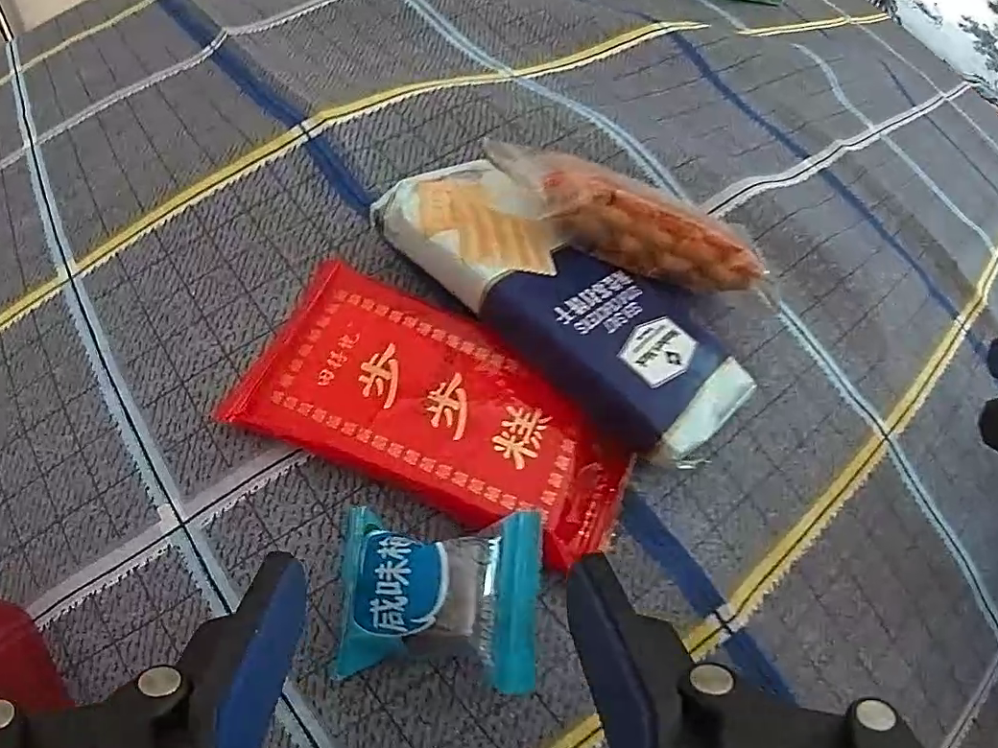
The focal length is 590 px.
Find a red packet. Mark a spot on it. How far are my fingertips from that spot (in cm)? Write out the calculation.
Where the fingertips would meet: at (438, 569), depth ≈ 13.1 cm
Red packet: at (376, 381), depth ≈ 15.6 cm
Forward = object depth - fingertip depth = 15.6 - 13.1 = 2.5 cm
Right of the fingertips ≈ -1.6 cm
Down from the fingertips ≈ -4.4 cm
Straight-line distance = √(forward² + right² + down²) = √(2.5² + (-1.6)² + (-4.4)²) = 5.3 cm
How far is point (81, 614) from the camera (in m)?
0.138
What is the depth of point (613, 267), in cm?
17.2
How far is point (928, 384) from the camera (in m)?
0.182
